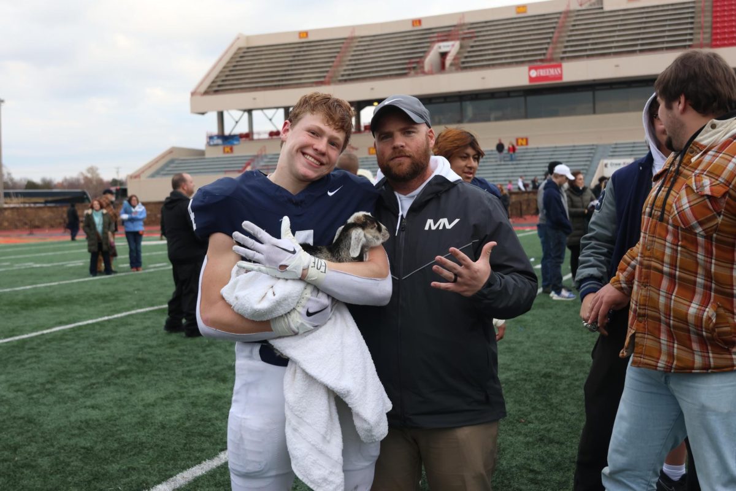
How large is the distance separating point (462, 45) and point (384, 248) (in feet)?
130

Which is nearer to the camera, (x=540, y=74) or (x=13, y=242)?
(x=13, y=242)

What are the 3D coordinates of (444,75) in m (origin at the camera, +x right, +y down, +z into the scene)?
(4.37, -9.66, 36.69)

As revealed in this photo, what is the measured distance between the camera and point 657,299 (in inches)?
79.2

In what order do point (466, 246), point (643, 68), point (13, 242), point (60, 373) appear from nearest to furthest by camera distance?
point (466, 246)
point (60, 373)
point (13, 242)
point (643, 68)

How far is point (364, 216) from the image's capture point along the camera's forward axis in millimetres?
2016

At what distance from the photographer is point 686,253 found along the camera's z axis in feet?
6.29

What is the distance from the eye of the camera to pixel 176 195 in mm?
7160

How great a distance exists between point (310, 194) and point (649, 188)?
147 centimetres

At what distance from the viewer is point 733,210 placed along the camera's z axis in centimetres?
181

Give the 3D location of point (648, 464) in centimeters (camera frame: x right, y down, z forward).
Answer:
(95, 74, 218)

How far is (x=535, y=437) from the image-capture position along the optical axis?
4086 mm

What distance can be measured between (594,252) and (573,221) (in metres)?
5.86

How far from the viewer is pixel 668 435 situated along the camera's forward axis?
7.04 feet

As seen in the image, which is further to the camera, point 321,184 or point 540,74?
point 540,74

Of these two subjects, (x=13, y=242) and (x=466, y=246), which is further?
(x=13, y=242)

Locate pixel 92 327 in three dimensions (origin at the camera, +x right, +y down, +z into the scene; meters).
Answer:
(-3.37, 1.00, 7.90)

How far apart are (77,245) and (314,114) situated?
2183 cm

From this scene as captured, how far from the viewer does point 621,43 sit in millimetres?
35125

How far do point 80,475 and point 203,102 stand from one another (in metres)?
40.8

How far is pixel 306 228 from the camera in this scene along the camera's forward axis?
6.70 ft

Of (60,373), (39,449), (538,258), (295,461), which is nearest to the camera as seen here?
(295,461)

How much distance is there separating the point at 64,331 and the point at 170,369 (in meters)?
2.55
